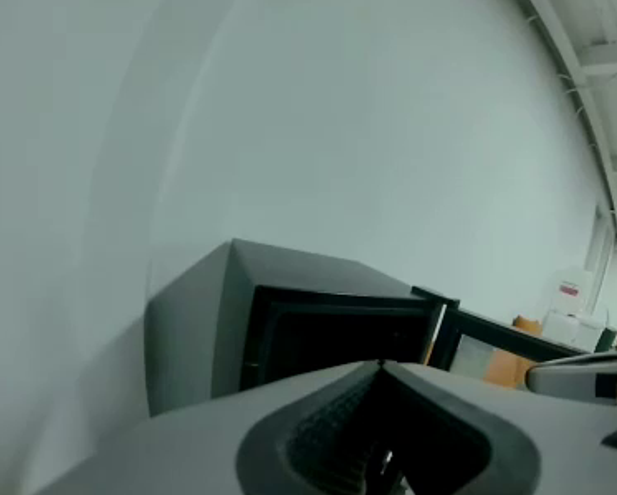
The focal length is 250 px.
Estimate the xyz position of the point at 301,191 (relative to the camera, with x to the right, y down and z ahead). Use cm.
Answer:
(-2.1, -15.2, 67.8)

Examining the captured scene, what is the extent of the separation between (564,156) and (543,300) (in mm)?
1251

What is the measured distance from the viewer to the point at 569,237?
153.1 centimetres

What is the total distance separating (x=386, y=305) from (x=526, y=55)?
5.582 ft

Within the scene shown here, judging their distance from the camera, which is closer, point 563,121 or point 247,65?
point 247,65

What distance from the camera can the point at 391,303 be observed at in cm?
41.5

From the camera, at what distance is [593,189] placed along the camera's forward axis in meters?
1.646

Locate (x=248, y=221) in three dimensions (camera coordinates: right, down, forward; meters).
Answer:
(-0.153, -0.066, 0.652)

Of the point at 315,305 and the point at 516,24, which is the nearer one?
the point at 315,305

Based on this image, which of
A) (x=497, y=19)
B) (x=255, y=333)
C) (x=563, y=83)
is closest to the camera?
(x=255, y=333)

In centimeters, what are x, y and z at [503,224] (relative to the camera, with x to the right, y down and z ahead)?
(100.9, -11.9, 104.8)

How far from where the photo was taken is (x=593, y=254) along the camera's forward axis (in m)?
2.138

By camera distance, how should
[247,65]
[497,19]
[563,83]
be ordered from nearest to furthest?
[247,65] < [497,19] < [563,83]

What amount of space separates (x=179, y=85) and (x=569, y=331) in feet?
9.495

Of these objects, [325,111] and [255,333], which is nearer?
[255,333]

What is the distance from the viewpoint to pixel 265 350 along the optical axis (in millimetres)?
342

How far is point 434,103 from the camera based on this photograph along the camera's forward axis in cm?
74.6

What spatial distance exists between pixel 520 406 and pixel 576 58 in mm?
2253

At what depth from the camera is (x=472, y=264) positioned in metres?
1.011

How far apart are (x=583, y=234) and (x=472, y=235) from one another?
2.336m

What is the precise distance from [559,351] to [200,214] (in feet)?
2.569

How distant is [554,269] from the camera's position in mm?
1493

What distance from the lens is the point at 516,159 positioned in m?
0.988
